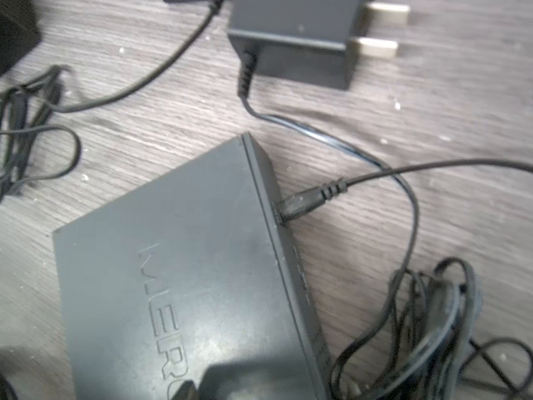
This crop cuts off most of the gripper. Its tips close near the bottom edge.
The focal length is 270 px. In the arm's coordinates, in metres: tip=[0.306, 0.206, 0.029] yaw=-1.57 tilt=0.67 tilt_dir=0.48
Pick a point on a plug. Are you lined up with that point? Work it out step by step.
Plug: pixel (301, 30)
Spot straight below the gripper: (272, 394)
Gap right in the image ≈ 0.011 m
Gap up in the image ≈ 0.128 m
Image right, in the arm's axes = (cos(yaw), sin(yaw)) = (cos(-1.57), sin(-1.57)) = (0.001, -1.000)
Image up, in the arm's axes = (-sin(yaw), cos(yaw)) = (1.000, 0.001)
Move = gap right * image right + gap up * image up = 0.011 * (0.001, -1.000) + 0.128 * (1.000, 0.001) = (0.128, -0.011) m
Target = tip + move = (0.306, 0.206) + (0.128, -0.011) = (0.434, 0.195) m
Distance to move = sqrt(0.128^2 + (-0.011)^2) = 0.128 m
Lined up (within 0.02 m)? 0.128 >= 0.02, so no
